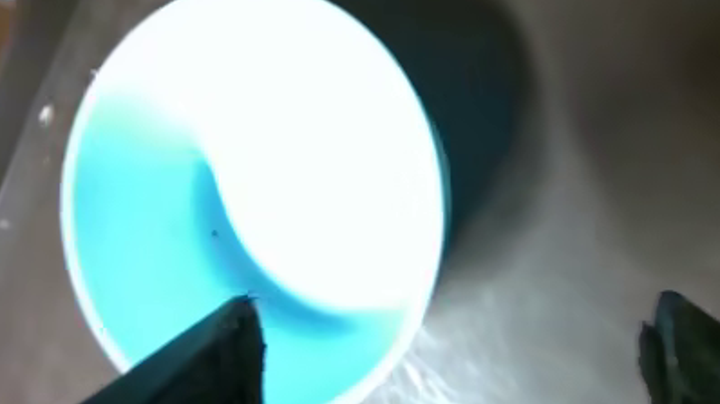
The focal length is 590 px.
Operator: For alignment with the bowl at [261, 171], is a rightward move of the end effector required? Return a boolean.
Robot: false
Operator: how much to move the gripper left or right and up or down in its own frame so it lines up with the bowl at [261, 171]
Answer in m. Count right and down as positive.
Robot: (-0.065, 0.028)
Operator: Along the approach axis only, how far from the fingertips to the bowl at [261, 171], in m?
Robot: 0.110
